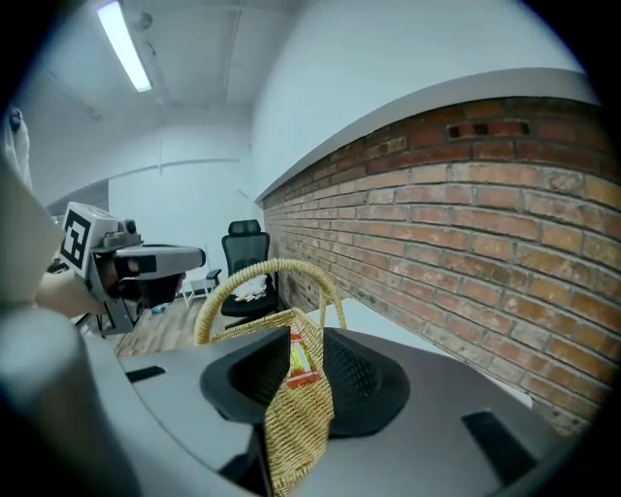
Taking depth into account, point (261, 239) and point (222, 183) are 1.28 meters apart.
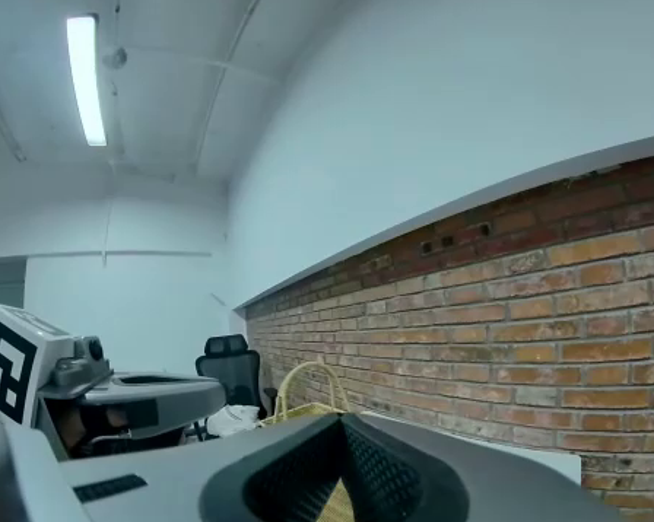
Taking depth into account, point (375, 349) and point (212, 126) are 2.50 meters apart.
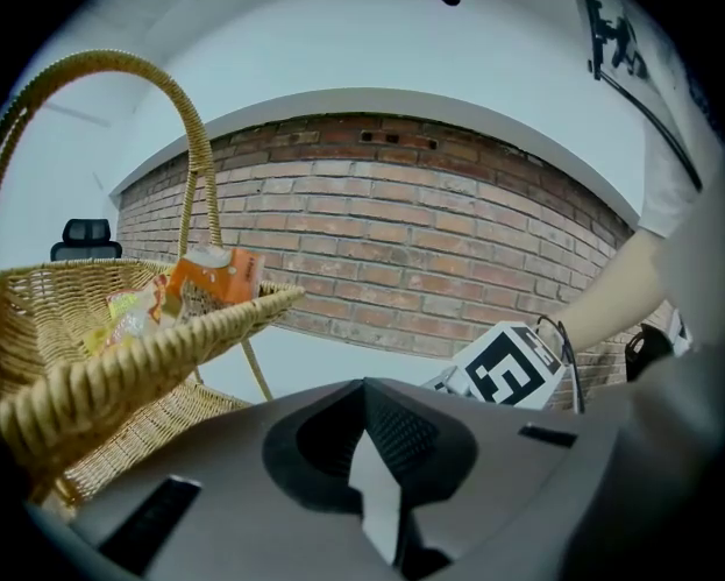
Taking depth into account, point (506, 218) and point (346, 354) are 0.61 meters apart.
